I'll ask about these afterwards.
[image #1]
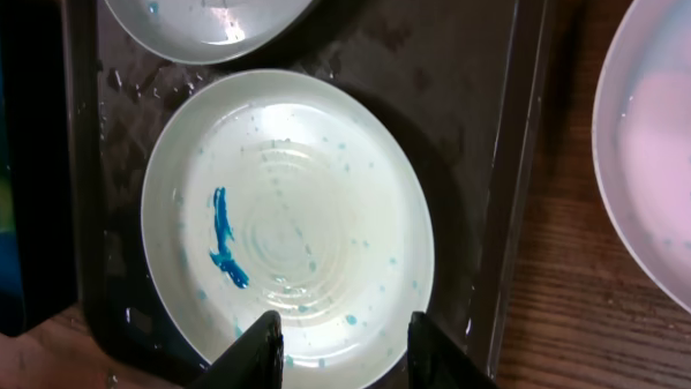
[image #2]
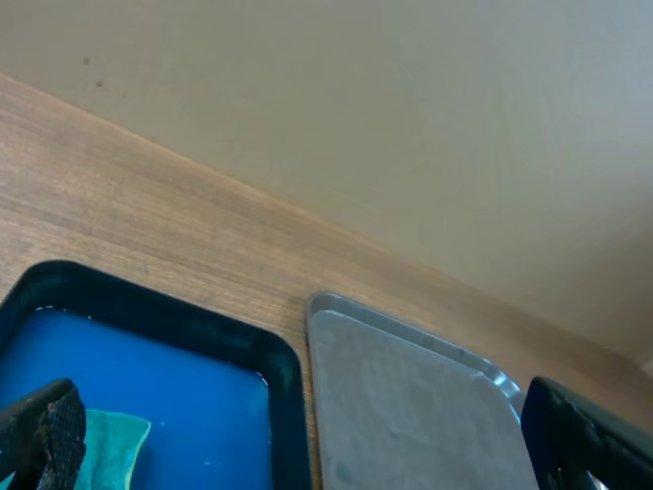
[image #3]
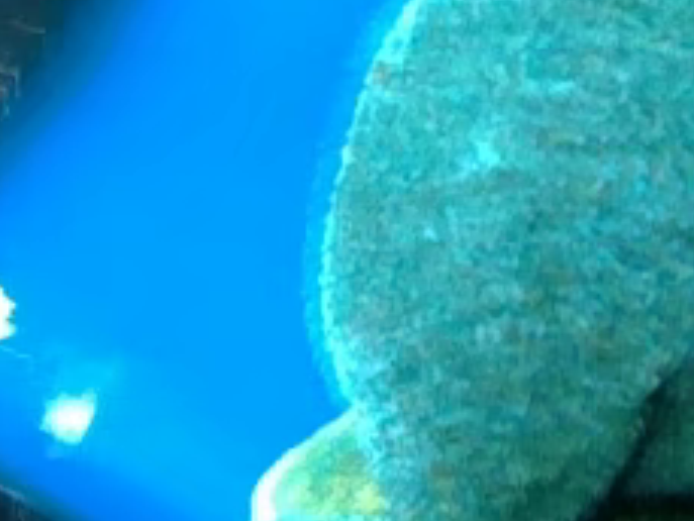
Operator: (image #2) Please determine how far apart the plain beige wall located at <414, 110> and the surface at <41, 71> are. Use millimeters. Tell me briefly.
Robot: Looks like 460mm.
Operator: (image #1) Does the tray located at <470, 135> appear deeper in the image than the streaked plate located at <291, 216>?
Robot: No.
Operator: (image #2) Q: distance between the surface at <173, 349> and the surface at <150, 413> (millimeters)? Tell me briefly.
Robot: I'd say 55mm.
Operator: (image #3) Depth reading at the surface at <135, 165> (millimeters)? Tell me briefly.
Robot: The surface at <135, 165> sits about 213mm away.
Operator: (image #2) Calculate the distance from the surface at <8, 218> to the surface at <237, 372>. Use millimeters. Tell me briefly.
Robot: Looks like 214mm.
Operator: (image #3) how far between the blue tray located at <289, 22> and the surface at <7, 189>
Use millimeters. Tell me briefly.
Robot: My estimate is 69mm.
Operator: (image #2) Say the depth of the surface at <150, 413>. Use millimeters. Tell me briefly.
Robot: About 266mm from the camera.
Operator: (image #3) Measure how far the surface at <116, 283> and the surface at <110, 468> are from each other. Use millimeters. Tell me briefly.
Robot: I'd say 44mm.
